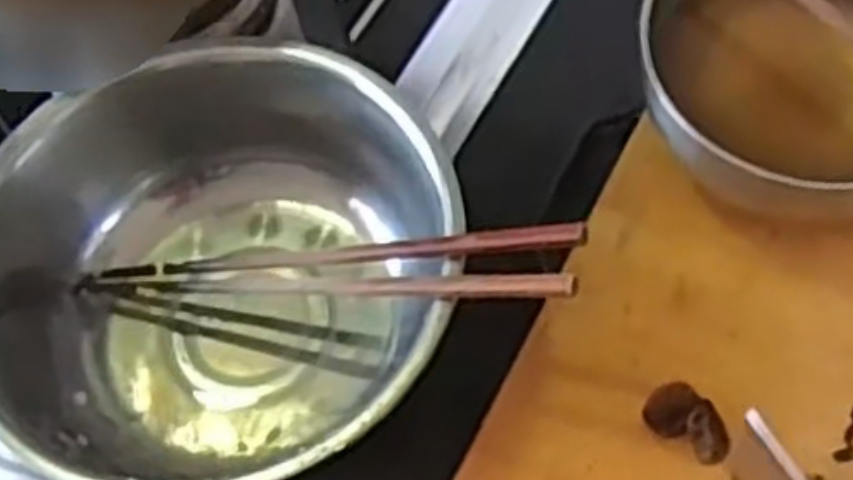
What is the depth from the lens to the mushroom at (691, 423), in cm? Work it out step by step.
Edge pixels: (645, 399), (729, 449)
Physical size parallel to the image plane ~ 4.1 cm
Apparent size = sqrt((729 - 645)**2 + (449 - 399)**2) = 98 px
Focal length ~ 1140 px
Distance = focal length * physical size / apparent size = 1140 * 4.1 / 98 = 47.7 cm
